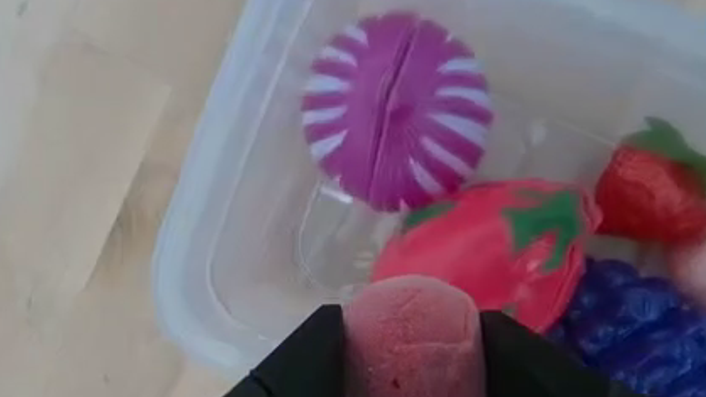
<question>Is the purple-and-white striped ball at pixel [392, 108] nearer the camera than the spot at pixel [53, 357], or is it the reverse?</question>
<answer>The purple-and-white striped ball at pixel [392, 108].</answer>
